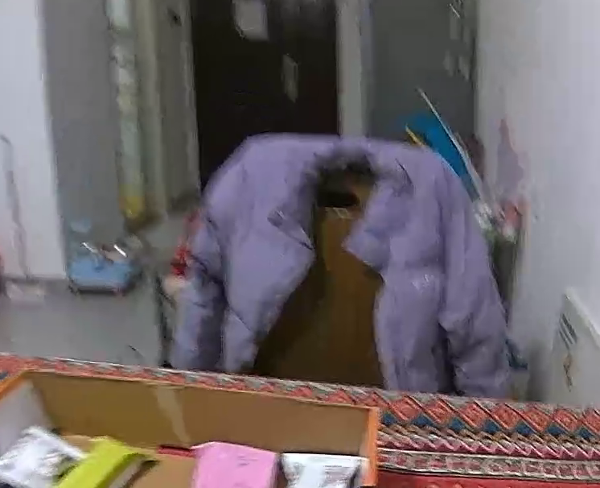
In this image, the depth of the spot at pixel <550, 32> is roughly 1.5 metres.
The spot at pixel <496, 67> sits 2.3 metres from the camera.
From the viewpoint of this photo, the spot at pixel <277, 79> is 4.6 metres away.
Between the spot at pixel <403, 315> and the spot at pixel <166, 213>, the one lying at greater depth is the spot at pixel <166, 213>.
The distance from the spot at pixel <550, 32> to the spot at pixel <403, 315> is 1.0 metres.
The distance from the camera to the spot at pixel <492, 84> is 2.4 metres.
